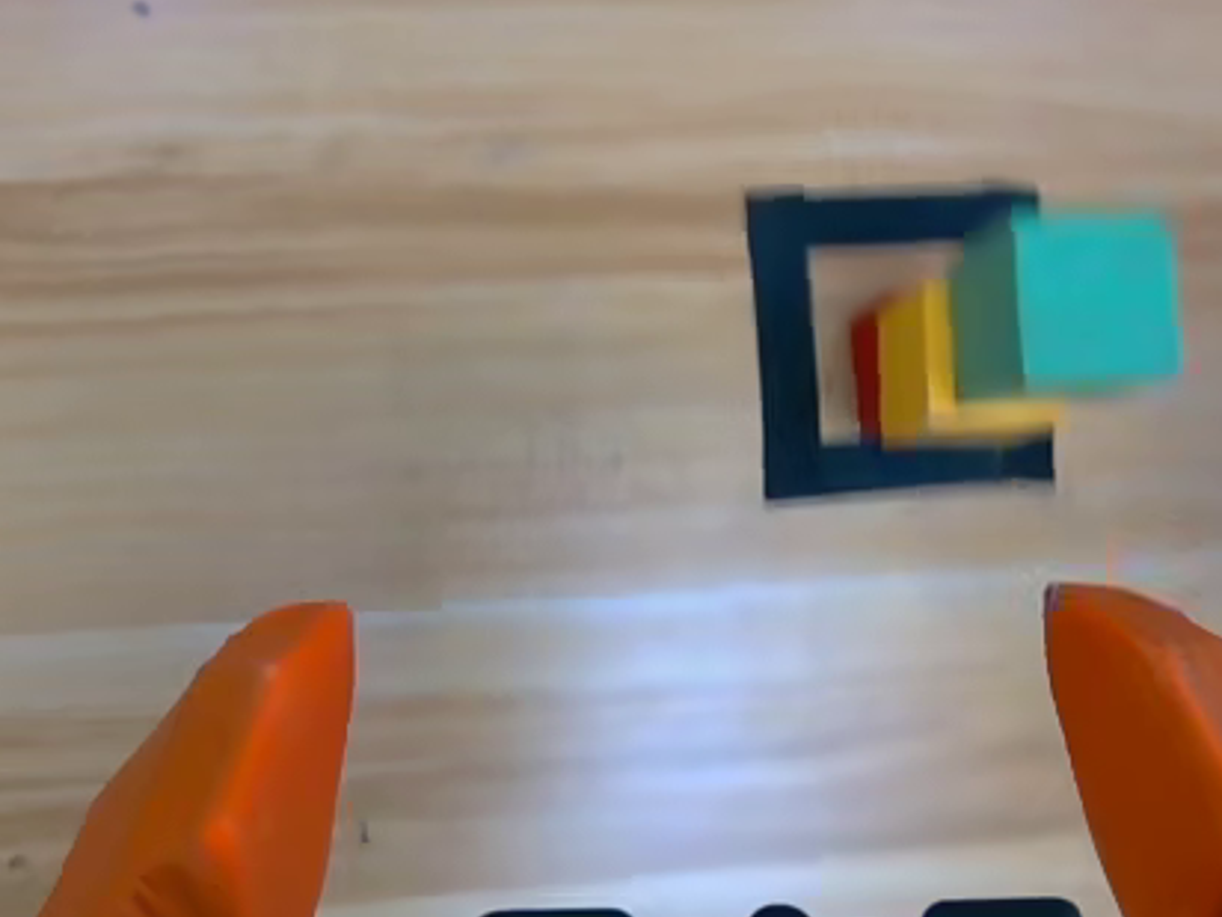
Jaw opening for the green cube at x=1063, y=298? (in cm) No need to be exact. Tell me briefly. Something like 5 cm.
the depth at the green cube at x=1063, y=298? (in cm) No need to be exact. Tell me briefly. Roughly 28 cm from the viewpoint.
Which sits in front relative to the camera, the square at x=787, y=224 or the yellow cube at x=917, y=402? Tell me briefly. I'd say the yellow cube.
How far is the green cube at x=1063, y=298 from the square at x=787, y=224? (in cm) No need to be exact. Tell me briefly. 13 cm or so.
